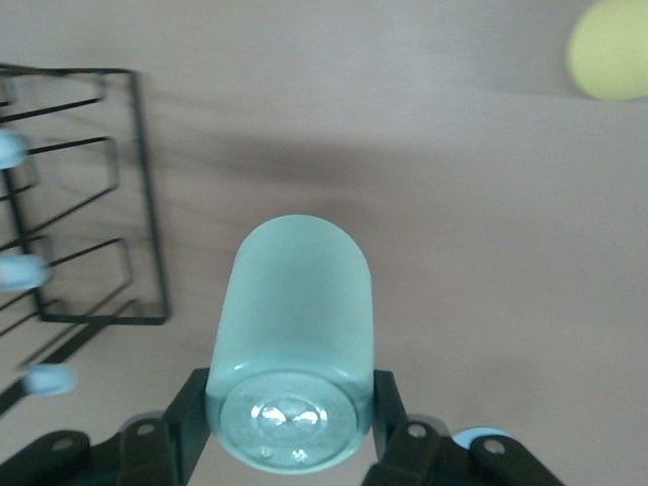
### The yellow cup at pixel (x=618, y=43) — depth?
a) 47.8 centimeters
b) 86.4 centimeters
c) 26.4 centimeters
c) 26.4 centimeters

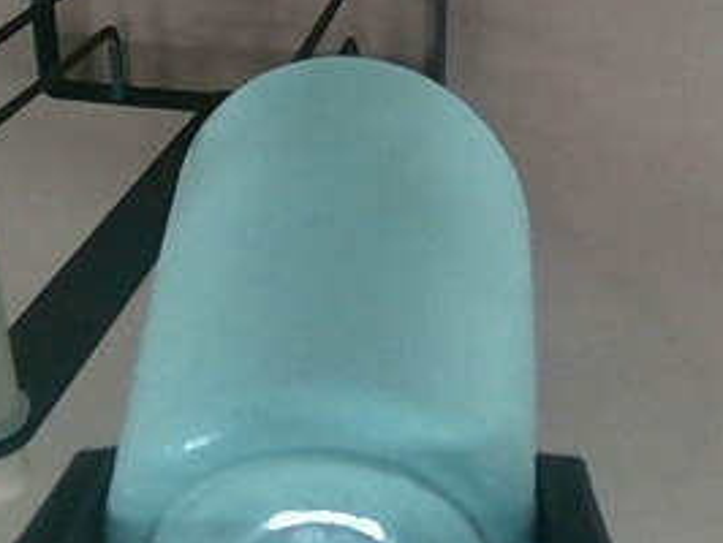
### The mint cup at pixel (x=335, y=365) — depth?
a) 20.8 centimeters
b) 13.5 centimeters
b) 13.5 centimeters

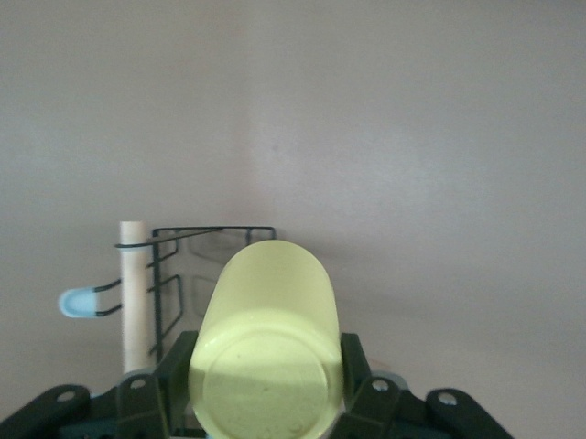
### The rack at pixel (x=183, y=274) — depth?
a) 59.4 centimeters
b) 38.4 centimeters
b) 38.4 centimeters

